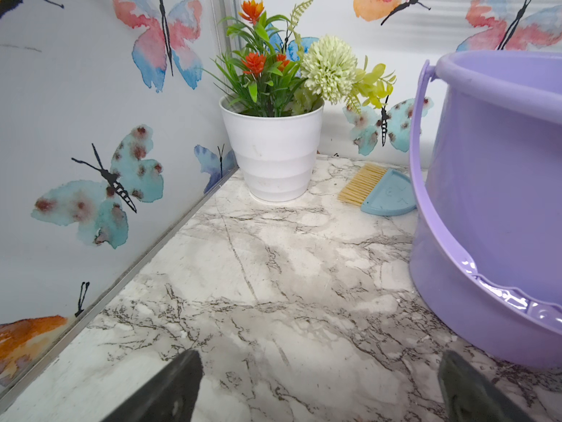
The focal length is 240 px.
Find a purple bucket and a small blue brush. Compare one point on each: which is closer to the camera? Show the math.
Purple bucket: at (544, 203), depth ≈ 11.2 cm
Small blue brush: at (379, 190), depth ≈ 35.7 cm
Compare the depths: 11.2 < 35.7
Closer to the camera: purple bucket
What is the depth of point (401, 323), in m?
0.214
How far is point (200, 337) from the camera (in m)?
0.201
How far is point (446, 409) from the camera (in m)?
0.068
